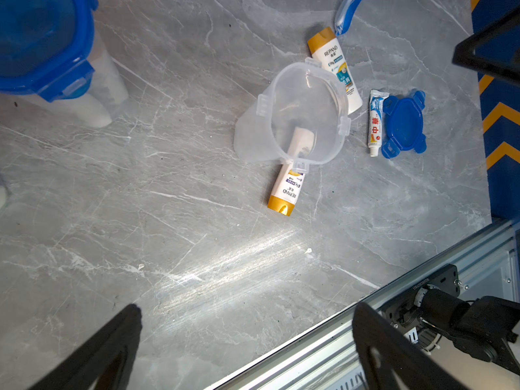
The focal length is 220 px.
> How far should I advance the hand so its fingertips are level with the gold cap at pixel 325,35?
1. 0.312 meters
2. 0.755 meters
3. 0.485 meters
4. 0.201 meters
1.
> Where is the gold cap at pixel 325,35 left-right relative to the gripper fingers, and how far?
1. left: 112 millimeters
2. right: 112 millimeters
2.
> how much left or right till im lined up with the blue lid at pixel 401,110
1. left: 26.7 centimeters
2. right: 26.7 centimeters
2.
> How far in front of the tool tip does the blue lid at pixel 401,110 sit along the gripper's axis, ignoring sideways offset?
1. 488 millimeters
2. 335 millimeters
2.
